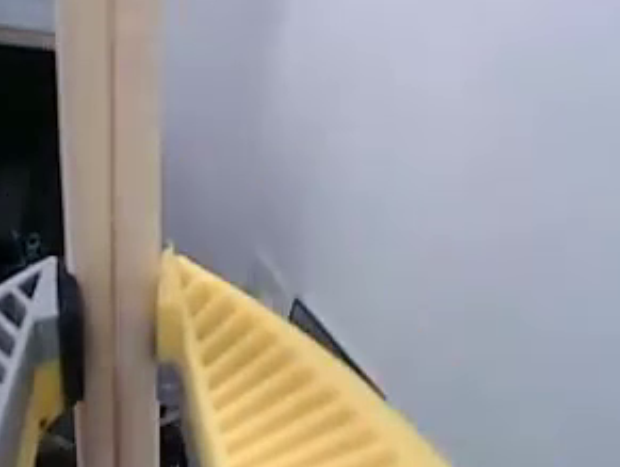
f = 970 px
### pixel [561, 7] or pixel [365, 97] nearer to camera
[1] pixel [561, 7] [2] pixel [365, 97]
1

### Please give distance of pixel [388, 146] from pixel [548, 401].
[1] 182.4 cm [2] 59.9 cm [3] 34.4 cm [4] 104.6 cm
3

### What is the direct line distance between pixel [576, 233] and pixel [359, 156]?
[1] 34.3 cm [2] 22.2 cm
1

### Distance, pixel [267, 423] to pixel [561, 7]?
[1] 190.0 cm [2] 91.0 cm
2

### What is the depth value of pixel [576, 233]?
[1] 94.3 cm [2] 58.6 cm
1

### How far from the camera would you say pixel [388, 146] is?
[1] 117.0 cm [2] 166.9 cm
1

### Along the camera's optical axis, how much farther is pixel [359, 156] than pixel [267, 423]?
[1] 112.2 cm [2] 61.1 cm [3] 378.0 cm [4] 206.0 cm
1

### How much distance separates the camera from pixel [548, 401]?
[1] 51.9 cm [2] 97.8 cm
2

